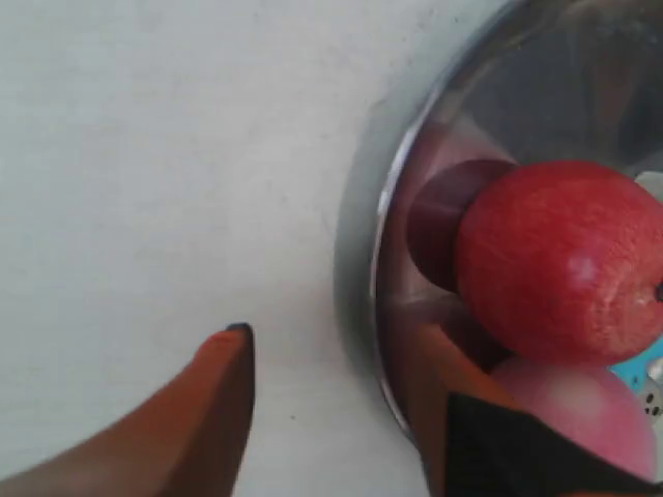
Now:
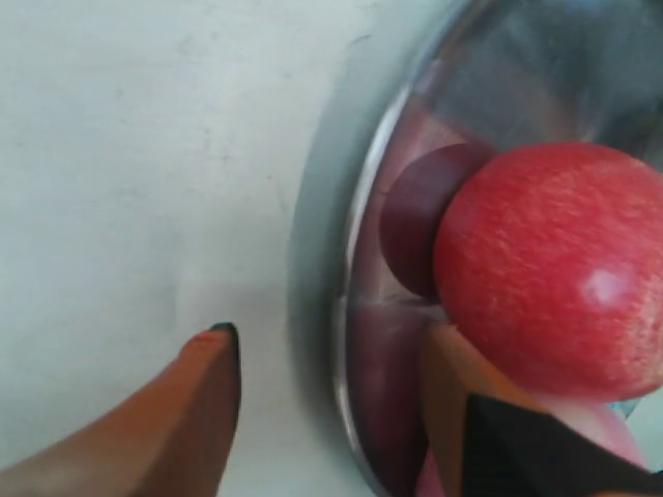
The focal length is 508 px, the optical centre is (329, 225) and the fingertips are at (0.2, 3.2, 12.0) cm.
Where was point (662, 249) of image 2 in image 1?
[612, 244]
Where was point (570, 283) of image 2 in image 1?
[540, 274]
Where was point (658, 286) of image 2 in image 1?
[610, 273]
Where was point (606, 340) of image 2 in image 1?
[571, 316]
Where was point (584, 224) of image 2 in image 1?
[551, 229]
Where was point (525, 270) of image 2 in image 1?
[508, 266]
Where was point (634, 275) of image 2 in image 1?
[590, 266]
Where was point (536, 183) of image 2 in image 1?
[518, 199]
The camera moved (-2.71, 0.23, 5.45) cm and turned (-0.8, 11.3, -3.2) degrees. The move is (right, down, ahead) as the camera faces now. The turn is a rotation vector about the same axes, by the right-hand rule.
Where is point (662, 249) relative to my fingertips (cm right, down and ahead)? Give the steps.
Same point in image 1: (612, 244)
Lens distortion: small
With the camera's turn undone = (612, 244) rotated by (0.8, -11.3, 3.2) degrees = (491, 247)
Parallax in x = 491 - 662 = -171 px
Pixels from centre = 491 - 329 = 162 px
Depth = (focal length * move right - pixels from centre * move ahead) / parallax = (508 * (-2.71) - 162 * 5.45) / (-171) = (-1376.68 - 882.9) / (-171) = -2259.58 / (-171) = 13.2 cm
Right of the camera: about 8.5 cm
Down from the camera: about 0.6 cm
Offset = (right, down, depth) - fingertips = (8.5, 0.6, 13.2) - (0.2, 3.2, 12.0) = (8.3, -2.6, 1.2) cm
If I closed now, would that point be between the fingertips? no
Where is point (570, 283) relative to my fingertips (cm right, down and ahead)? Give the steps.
Same point in image 1: (540, 274)
Lens distortion: small
With the camera's turn undone = (540, 274) rotated by (0.8, -11.3, 3.2) degrees = (427, 273)
Parallax in x = 427 - 570 = -143 px
Pixels from centre = 427 - 329 = 98 px
Depth = (focal length * move right - pixels from centre * move ahead) / parallax = (508 * (-2.71) - 98 * 5.45) / (-143) = (-1376.68 - 534.1) / (-143) = -1910.78 / (-143) = 13.4 cm
Right of the camera = (x - centre x) * depth / focal length = (570 - 329) * 13.4 / 508 = 6.4 cm
Down from the camera = (y - centre y) * depth / focal length = (283 - 225) * 13.4 / 508 = 1.5 cm
Offset = (right, down, depth) - fingertips = (6.4, 1.5, 13.4) - (0.2, 3.2, 12.0) = (6.2, -1.7, 1.4) cm
If I closed now, would that point be between the fingertips? no
